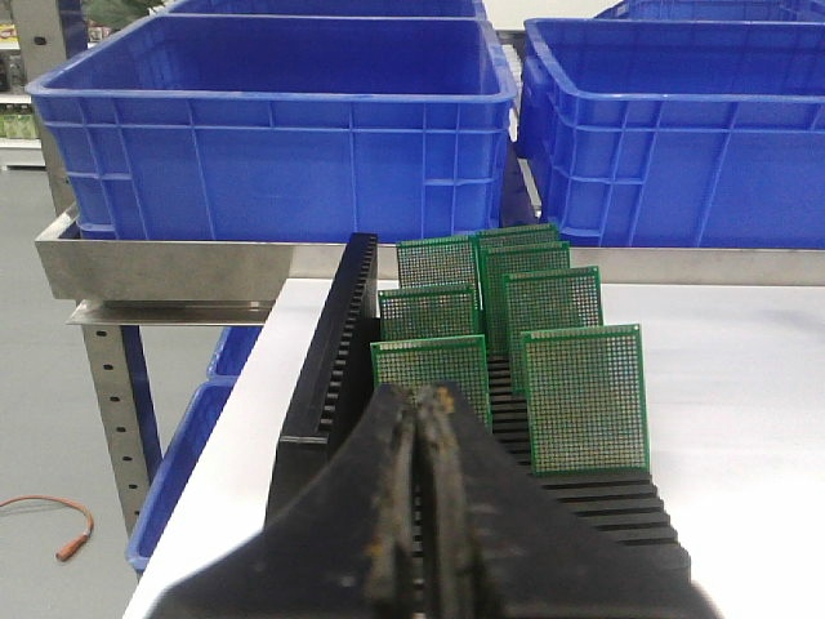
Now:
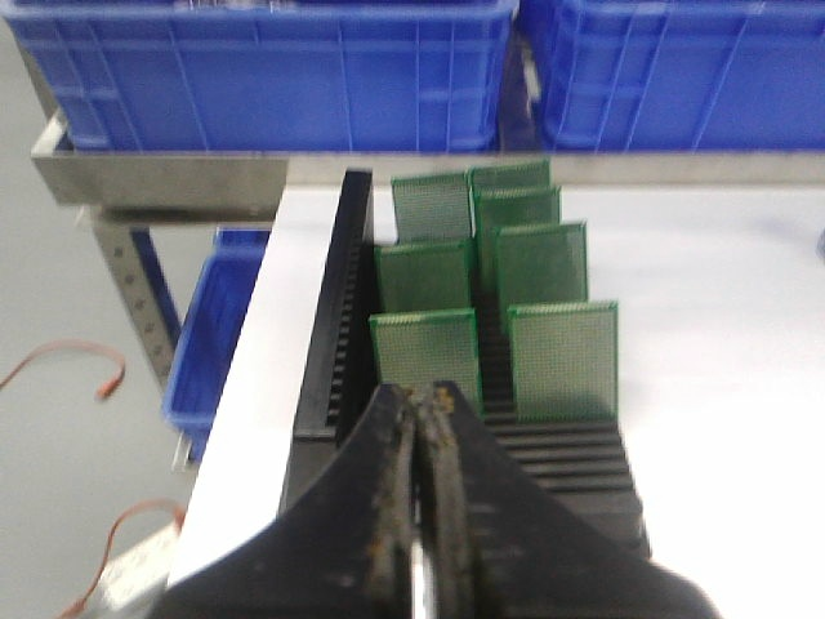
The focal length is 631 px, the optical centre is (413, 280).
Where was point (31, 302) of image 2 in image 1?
[8, 449]
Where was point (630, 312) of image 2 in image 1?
[651, 387]
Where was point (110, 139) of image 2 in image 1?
[118, 227]
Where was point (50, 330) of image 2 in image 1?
[22, 479]
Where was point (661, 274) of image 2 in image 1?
[680, 354]
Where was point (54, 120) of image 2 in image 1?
[65, 214]
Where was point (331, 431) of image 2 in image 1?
[324, 437]
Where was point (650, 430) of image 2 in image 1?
[688, 499]
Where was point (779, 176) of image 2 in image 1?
[787, 275]
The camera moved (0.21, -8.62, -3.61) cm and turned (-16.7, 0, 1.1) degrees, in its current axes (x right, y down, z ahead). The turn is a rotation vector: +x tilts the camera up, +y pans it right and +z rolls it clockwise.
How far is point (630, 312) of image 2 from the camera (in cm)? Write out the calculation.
Same point in image 1: (651, 387)
Lens distortion: small
Without the rotation = (651, 387) rotated by (16.7, 0, -1.1) degrees = (650, 197)
Parallax in y = 197 − 312 = -115 px
Pixels from centre = 197 − 280 = -83 px
Depth = (focal length × move down − pixels from centre × move ahead) ÷ parallax = (631 × (-8.62) − (-83) × (-3.61)) ÷ (-115) = (-5439.22 − 299.63) ÷ (-115) = -5738.85 ÷ (-115) = 49.9 cm
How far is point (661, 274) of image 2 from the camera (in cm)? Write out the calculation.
Same point in image 1: (680, 354)
Lens distortion: small
Without the rotation = (680, 354) rotated by (16.7, 0, -1.1) degrees = (682, 163)
Parallax in y = 163 − 274 = -111 px
Pixels from centre = 163 − 280 = -117 px
Depth = (focal length × move down − pixels from centre × move ahead) ÷ parallax = (631 × (-8.62) − (-117) × (-3.61)) ÷ (-111) = (-5439.22 − 422.37) ÷ (-111) = -5861.59 ÷ (-111) = 52.8 cm
